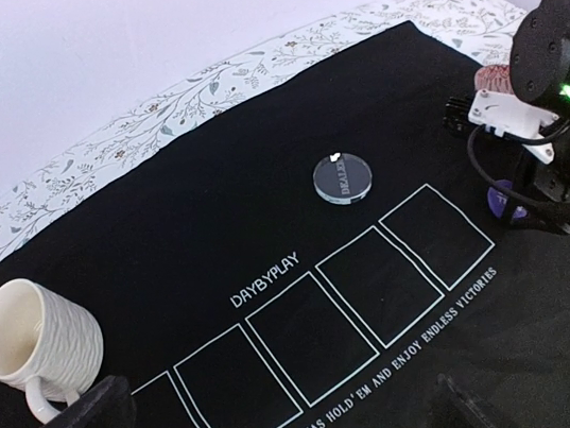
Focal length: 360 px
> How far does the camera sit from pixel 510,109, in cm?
23.3 cm.
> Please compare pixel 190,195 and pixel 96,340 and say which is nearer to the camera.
Pixel 96,340.
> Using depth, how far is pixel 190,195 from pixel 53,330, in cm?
20.2 cm.
